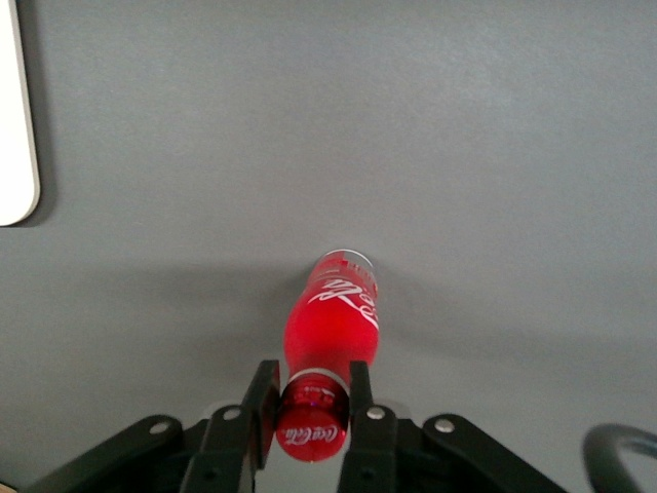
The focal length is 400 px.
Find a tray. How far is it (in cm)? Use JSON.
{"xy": [12, 154], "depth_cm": 31.7}
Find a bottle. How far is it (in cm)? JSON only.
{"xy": [332, 324], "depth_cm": 18.2}
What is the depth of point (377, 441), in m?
0.096
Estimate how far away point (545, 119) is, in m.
0.293
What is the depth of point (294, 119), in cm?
30.3
